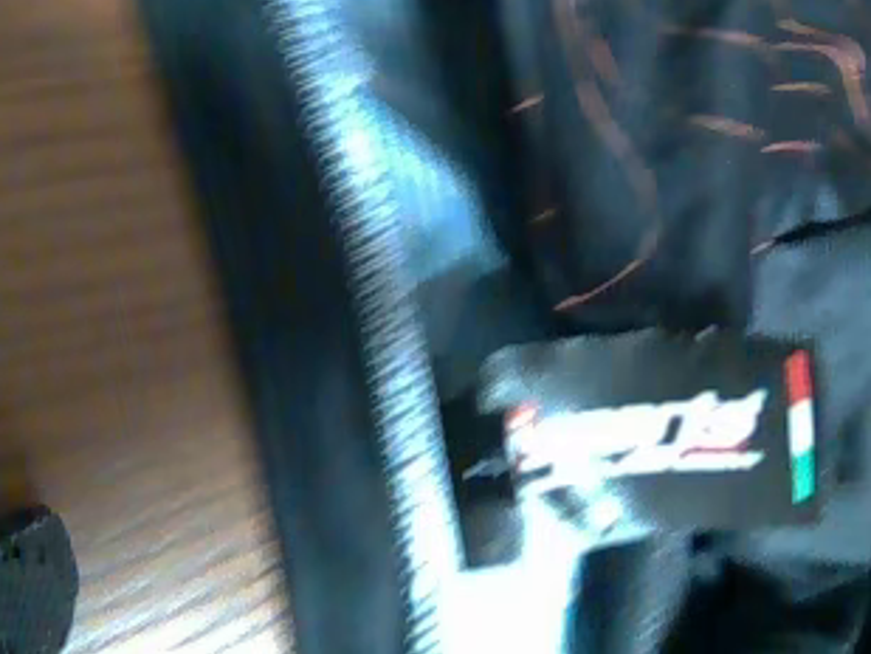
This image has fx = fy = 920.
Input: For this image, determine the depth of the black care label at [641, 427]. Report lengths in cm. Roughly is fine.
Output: 12 centimeters.
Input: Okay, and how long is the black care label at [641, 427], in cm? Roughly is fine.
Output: 5 centimeters.
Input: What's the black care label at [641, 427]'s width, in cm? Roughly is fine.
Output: 3 centimeters.
